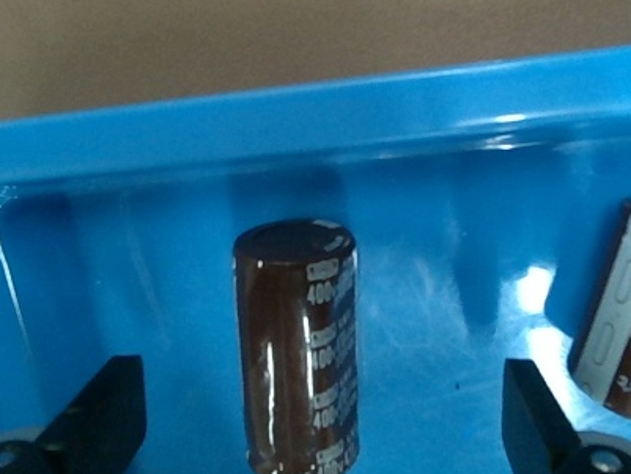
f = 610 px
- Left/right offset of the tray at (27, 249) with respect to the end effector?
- 8.4 centimetres left
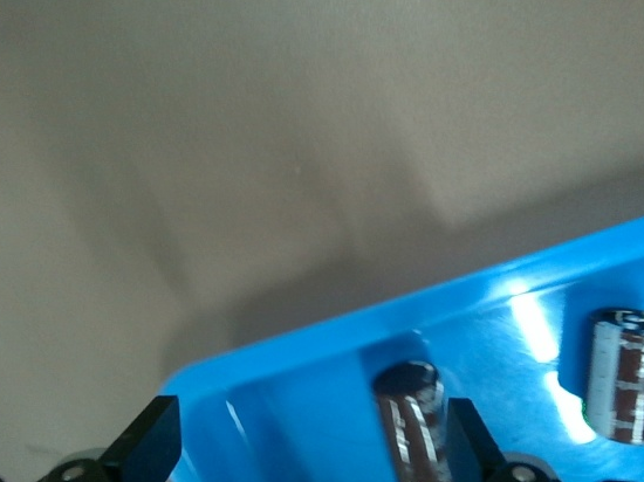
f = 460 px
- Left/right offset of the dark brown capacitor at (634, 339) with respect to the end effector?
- 11.7 centimetres right
